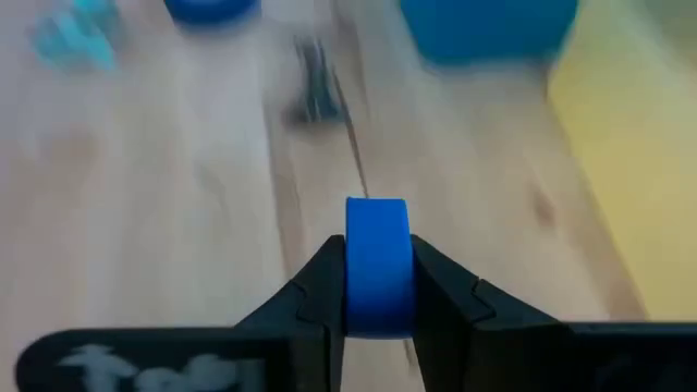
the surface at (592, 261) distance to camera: 16.2 centimetres
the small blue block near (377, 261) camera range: 8.8 centimetres
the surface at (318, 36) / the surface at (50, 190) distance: 17.6 centimetres
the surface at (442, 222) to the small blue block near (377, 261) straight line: 9.2 centimetres
